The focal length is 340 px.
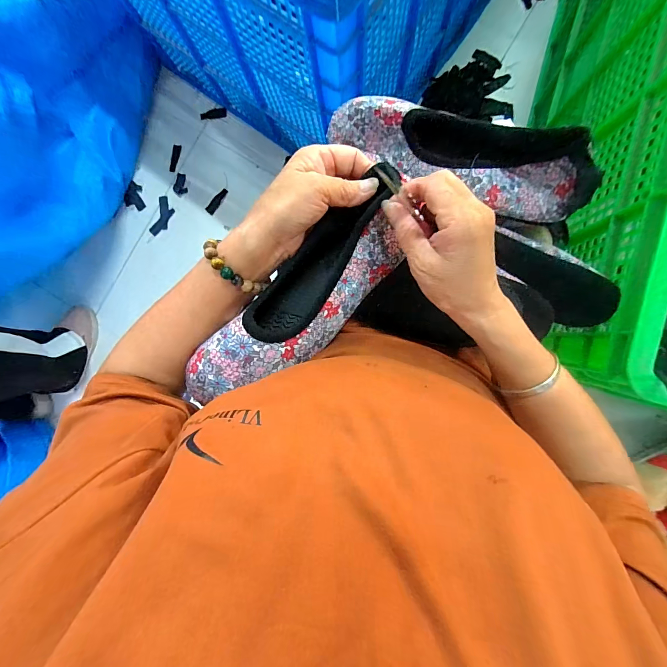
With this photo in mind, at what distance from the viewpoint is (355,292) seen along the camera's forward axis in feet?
0.952

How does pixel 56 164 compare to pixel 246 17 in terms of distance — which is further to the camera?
pixel 56 164

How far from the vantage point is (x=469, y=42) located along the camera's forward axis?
2.877 feet

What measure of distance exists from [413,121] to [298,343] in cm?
24.6

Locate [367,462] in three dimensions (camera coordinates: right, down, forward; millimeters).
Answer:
(20, 77, 202)

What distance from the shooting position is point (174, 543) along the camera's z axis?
151 millimetres

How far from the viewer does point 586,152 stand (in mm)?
305

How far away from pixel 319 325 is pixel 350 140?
22.7 cm

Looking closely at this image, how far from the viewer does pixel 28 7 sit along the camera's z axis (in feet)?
2.074

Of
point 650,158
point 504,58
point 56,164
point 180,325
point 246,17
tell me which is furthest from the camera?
point 504,58

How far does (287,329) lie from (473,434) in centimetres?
15.5

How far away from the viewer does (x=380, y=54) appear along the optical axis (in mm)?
562

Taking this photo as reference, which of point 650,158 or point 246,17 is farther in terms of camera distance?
point 246,17

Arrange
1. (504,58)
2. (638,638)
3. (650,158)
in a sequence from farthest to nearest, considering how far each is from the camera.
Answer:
(504,58)
(650,158)
(638,638)

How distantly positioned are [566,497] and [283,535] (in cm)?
17.9

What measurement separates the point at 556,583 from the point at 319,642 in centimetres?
12.7

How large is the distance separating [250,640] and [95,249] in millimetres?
1049

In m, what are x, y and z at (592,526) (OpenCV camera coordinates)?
(0.158, 0.118, 0.206)

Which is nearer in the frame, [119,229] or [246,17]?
[246,17]

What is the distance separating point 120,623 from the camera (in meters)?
0.128

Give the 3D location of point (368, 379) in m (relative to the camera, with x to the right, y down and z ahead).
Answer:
(0.025, 0.033, 0.241)

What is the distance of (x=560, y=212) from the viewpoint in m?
0.341

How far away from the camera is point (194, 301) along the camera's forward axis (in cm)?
28.0
